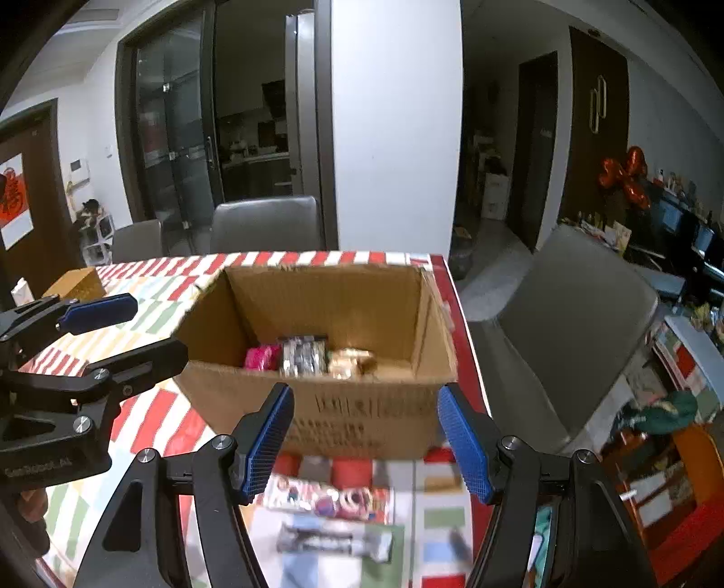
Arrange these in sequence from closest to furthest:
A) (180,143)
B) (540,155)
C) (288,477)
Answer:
(288,477)
(180,143)
(540,155)

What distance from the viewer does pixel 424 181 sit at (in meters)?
1.220

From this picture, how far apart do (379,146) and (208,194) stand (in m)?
1.106

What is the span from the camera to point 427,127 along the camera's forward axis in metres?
1.054

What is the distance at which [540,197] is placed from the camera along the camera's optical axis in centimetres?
221.2

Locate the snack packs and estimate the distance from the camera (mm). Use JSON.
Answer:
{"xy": [332, 500], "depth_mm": 220}

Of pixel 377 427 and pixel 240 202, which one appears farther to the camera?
pixel 240 202

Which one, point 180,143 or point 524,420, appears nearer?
point 524,420

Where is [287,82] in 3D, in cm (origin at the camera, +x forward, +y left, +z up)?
(113.2, 44.5, 129.3)

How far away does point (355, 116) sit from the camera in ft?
3.449

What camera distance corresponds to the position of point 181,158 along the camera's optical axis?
50.36 inches

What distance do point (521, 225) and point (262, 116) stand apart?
346.7 cm

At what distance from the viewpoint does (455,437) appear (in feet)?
0.308

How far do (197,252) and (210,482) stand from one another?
6.848 ft

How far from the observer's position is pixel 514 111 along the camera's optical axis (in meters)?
2.314

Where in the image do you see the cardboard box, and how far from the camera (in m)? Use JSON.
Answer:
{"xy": [316, 407], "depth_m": 0.192}

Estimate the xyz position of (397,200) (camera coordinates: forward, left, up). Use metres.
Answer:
(1.294, -0.153, 0.549)

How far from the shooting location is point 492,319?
0.808 m

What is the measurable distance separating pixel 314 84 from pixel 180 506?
5.136ft
